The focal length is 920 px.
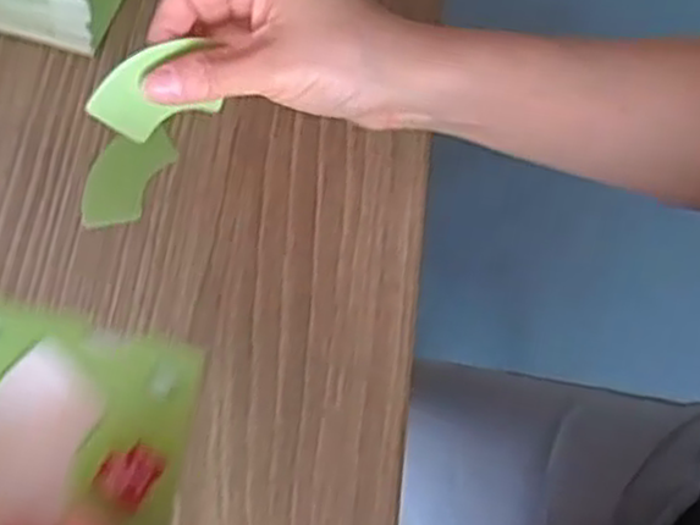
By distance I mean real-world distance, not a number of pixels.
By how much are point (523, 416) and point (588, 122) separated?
0.884 ft

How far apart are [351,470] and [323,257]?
0.10 metres

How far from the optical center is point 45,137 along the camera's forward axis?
0.45 metres

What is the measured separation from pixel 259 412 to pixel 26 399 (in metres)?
0.13

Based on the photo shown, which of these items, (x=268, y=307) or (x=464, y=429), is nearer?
(x=268, y=307)

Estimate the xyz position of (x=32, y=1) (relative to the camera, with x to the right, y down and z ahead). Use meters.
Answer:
(-0.154, -0.127, 0.441)

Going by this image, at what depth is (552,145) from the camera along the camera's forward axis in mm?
406

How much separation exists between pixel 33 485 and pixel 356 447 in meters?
0.15

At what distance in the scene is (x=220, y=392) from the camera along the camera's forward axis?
1.287 feet

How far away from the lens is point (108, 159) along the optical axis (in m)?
0.44

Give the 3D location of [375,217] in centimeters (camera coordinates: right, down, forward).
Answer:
(1.2, -2.1, 42.7)

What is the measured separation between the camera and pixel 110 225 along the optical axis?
0.43 m

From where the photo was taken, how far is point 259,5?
0.36 m

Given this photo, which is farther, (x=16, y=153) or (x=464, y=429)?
(x=464, y=429)

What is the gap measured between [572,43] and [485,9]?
159.2cm

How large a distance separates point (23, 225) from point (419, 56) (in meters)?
0.20

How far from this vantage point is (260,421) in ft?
1.27

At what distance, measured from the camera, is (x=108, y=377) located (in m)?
0.28

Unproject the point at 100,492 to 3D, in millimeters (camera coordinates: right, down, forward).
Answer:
(-75, 69, 273)

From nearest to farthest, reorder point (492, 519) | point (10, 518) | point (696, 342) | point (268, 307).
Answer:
point (10, 518), point (268, 307), point (492, 519), point (696, 342)

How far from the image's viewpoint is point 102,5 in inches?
17.64

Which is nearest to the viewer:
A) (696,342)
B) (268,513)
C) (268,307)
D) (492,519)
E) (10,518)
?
(10,518)

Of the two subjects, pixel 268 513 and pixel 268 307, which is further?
pixel 268 307
